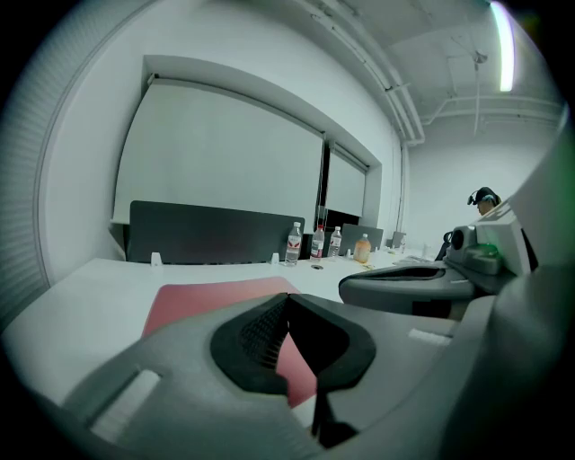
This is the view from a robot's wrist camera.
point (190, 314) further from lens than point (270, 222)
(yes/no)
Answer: No.
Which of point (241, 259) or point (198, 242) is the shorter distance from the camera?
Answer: Point (198, 242).
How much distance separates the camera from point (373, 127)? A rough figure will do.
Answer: 120 cm.
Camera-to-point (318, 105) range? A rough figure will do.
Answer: 75 cm.
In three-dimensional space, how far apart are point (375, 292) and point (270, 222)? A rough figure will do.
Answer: 58 cm.
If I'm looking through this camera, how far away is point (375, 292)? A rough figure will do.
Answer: 8 cm.
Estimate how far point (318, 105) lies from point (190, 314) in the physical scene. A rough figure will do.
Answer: 125 cm.
